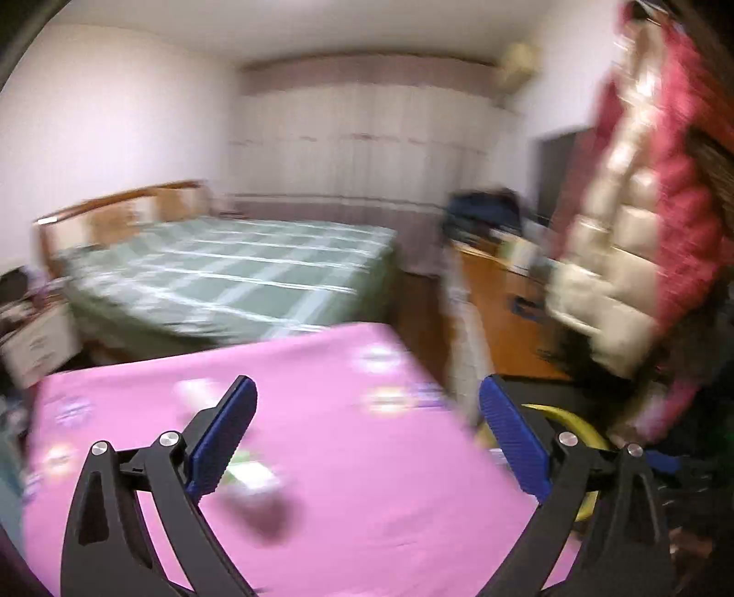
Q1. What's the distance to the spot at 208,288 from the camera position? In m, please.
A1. The spot at 208,288 sits about 1.082 m away.

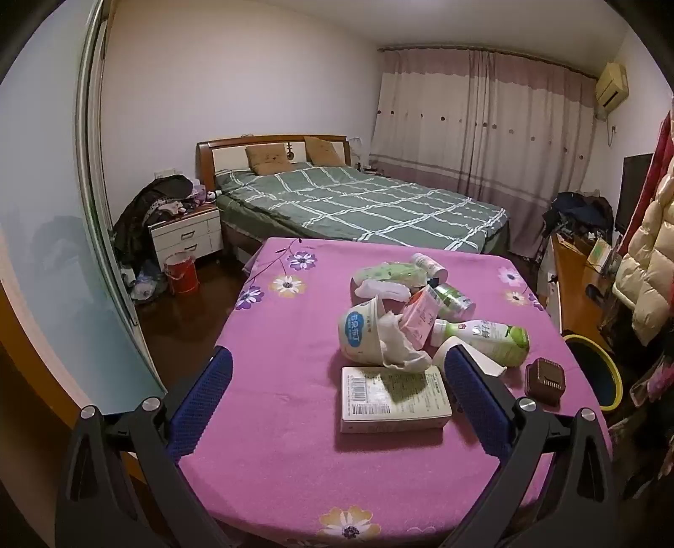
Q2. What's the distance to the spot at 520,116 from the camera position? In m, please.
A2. The spot at 520,116 sits about 1.982 m away.

